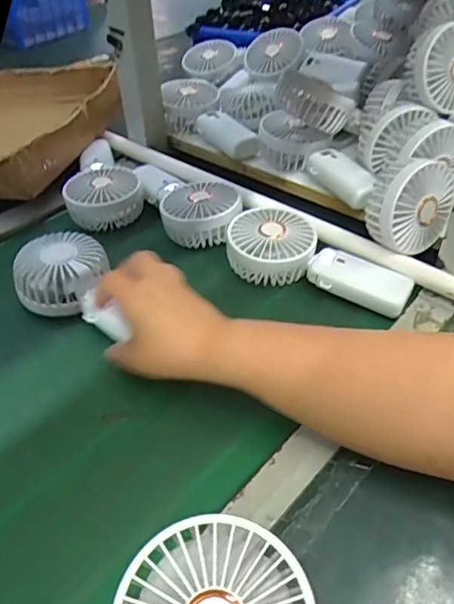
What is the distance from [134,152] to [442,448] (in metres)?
0.524

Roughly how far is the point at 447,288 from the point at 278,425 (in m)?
0.206

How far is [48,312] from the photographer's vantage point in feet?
1.584

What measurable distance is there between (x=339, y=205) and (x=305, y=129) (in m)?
0.094

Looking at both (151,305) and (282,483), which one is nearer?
(282,483)

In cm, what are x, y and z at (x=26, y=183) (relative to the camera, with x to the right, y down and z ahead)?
(-22.0, -13.1, 57.8)

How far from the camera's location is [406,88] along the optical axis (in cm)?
54.9

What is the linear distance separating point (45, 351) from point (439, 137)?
0.414 metres

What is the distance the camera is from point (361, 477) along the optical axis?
34.8 centimetres

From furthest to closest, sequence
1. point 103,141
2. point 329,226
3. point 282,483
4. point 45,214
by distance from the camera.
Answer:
point 103,141
point 45,214
point 329,226
point 282,483

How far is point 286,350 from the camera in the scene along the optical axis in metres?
0.356

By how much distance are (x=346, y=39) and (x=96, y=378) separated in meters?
0.566

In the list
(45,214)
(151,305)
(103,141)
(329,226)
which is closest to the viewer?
(151,305)

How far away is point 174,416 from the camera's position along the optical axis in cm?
40.0

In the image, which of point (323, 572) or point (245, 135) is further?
point (245, 135)

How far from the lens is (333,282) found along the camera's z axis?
482mm

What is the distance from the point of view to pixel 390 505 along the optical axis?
33.5 cm

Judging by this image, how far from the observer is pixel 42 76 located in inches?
30.71

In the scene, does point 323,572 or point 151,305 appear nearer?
point 323,572

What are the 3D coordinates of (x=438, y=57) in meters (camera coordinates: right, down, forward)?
(0.213, -0.247, 0.523)

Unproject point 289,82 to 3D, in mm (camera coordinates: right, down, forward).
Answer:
(67, -238, 564)

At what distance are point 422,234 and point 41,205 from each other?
41.8 cm

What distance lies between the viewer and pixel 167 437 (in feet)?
1.291
